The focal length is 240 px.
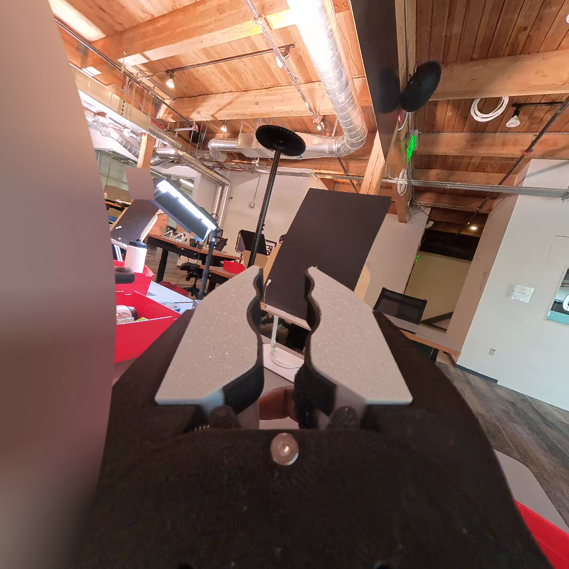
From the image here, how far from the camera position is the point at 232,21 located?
2.352 m

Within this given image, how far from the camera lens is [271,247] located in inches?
139.52

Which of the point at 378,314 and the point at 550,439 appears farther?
the point at 550,439

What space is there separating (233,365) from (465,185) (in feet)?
16.364

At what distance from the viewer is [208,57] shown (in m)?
3.368

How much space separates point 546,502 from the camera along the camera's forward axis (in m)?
0.479

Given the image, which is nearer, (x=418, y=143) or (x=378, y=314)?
(x=378, y=314)

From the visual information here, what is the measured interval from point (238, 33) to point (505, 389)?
5722 millimetres

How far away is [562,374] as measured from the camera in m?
3.437

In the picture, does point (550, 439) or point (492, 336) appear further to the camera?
point (492, 336)

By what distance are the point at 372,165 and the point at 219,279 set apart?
2250 millimetres

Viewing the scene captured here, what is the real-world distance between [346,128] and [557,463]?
3.749 m

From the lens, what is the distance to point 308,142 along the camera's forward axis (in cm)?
356.2

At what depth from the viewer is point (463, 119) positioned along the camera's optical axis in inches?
128.43

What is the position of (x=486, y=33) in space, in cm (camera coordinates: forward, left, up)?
(217.6, -184.1, 229.0)

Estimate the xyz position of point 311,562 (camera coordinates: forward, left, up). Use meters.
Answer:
(0.037, -0.004, -0.043)

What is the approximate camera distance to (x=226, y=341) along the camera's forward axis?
8.0 centimetres

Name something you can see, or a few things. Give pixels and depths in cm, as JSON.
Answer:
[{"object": "red bin", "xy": [138, 332], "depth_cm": 54.1}, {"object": "stand", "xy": [326, 246], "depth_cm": 74.5}, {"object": "wooden beam ceiling", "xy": [231, 61], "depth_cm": 333.5}]
